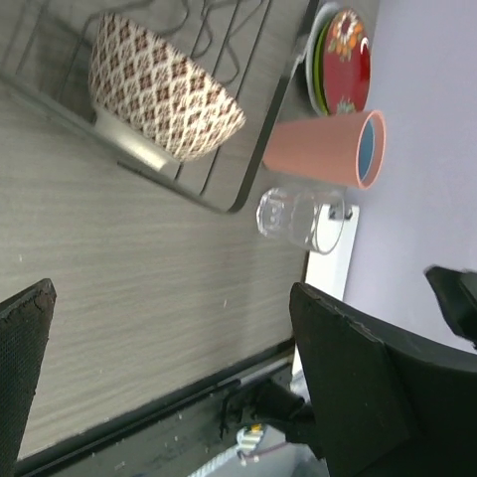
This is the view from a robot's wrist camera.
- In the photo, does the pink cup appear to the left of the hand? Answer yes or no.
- No.
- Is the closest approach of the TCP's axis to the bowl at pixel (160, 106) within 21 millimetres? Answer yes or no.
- Yes.
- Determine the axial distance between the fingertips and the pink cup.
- 260 millimetres.
